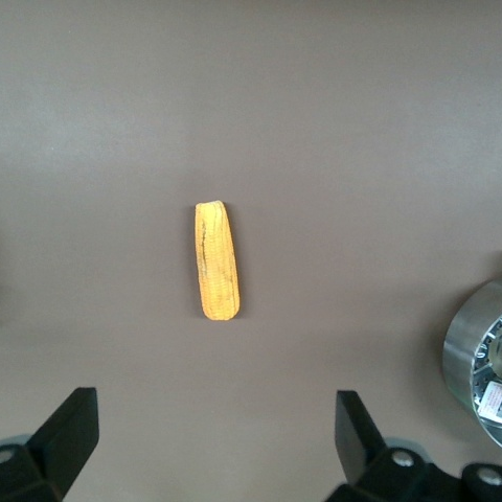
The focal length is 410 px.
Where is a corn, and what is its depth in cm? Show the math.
Location: (215, 256)
Edge pixels: (209, 203), (222, 319)
Apparent span = √((222 - 209)² + (319 - 203)²) = 117 px
Physical span ≈ 15.0 cm
Depth = focal length · physical span / apparent span = 410 · 15.0 / 117 = 52.6 cm
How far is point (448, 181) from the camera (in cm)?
53.5
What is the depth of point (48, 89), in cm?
52.2
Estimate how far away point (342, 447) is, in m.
0.140
